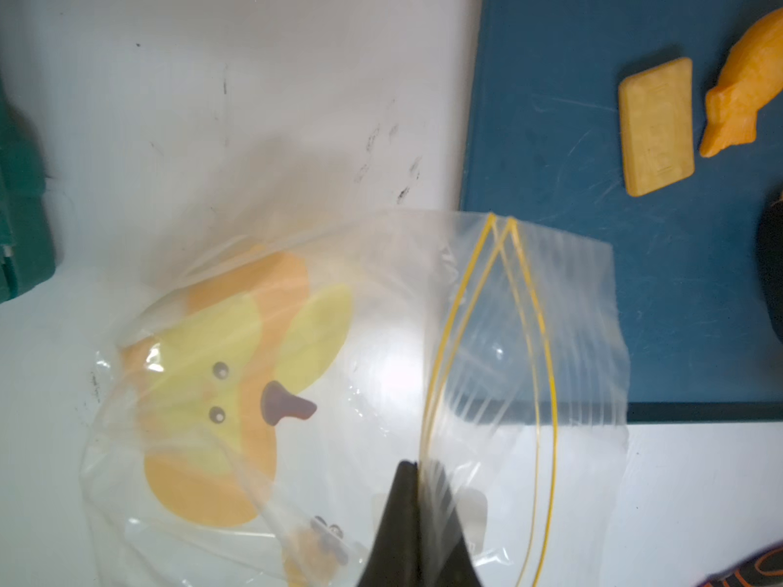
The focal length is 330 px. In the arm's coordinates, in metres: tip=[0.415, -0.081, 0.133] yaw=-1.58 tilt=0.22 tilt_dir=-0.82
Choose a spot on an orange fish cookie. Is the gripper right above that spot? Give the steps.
Orange fish cookie: pixel (756, 81)
Where the gripper would land: (391, 319)
Offset right in the picture: about 0.183 m
Offset up in the picture: about 0.121 m
Picture right, in the arm's axes = (cos(yaw), sin(yaw)) = (cos(-1.58), sin(-1.58)) = (-0.009, -1.000)
Picture up, in the arm's axes = (-sin(yaw), cos(yaw)) = (1.000, -0.009)
Move = offset right * picture right + offset up * picture up = 0.183 * (-0.009, -1.000) + 0.121 * (1.000, -0.009) = (0.119, -0.184) m
Goal = tip + move = (0.415, -0.081) + (0.119, -0.184) = (0.534, -0.265) m
Length of the move = sqrt(0.119^2 + (-0.184)^2) = 0.219 m
Lined up (within 0.02 m)? 0.219 >= 0.02, so no
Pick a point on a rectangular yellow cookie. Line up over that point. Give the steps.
Rectangular yellow cookie: pixel (656, 133)
Where the gripper would land: (391, 319)
Offset right in the picture: about 0.138 m
Offset up in the picture: about 0.098 m
Picture right, in the arm's axes = (cos(yaw), sin(yaw)) = (cos(-1.58), sin(-1.58)) = (-0.009, -1.000)
Picture up, in the arm's axes = (-sin(yaw), cos(yaw)) = (1.000, -0.009)
Move = offset right * picture right + offset up * picture up = 0.138 * (-0.009, -1.000) + 0.098 * (1.000, -0.009) = (0.097, -0.139) m
Goal = tip + move = (0.415, -0.081) + (0.097, -0.139) = (0.512, -0.220) m
Length of the move = sqrt(0.097^2 + (-0.139)^2) = 0.169 m
Lined up before the move (within 0.02 m)? 0.169 >= 0.02, so no
